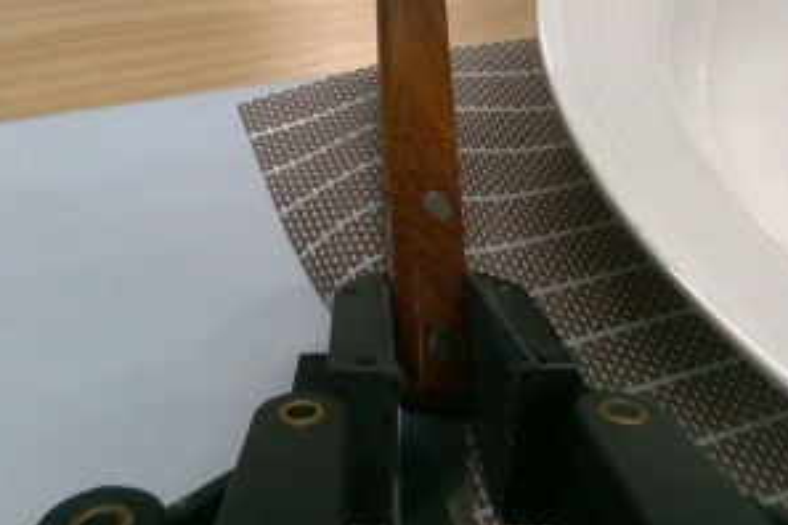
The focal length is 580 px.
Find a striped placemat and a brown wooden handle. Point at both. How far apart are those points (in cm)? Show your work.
Striped placemat: pixel (550, 242), depth ≈ 12.9 cm
Brown wooden handle: pixel (417, 115), depth ≈ 11.2 cm
Offset in the image plane ≈ 3.9 cm
Depth offset = 12.9 − 11.2 = 1.7 cm
Total distance = √(offset in the image plane² + depth offset²) = √(3.9² + 1.7²) = 4.3 cm
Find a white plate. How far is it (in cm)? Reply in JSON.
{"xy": [744, 104], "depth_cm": 13.9}
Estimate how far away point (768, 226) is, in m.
0.124
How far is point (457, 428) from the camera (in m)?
0.091
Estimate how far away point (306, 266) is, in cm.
12.4
